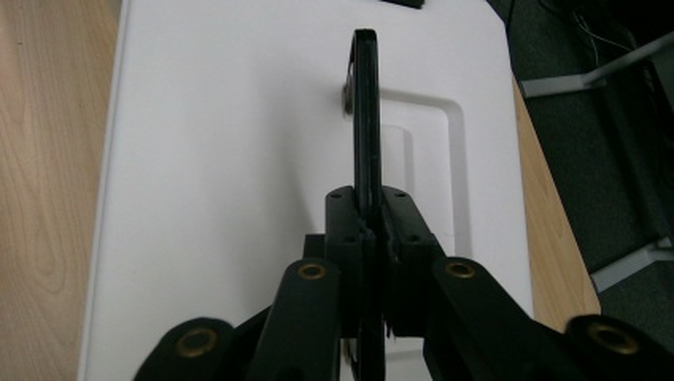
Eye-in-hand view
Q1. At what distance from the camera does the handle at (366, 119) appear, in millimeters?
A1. Maybe 99 mm.

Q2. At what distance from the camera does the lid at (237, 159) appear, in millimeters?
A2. Maybe 183 mm.

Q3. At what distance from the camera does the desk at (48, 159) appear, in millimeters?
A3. Maybe 243 mm.

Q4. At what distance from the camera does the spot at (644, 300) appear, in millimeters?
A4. Maybe 1286 mm.

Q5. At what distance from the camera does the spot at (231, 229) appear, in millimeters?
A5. Maybe 176 mm.

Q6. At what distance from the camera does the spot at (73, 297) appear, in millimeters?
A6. Maybe 235 mm.

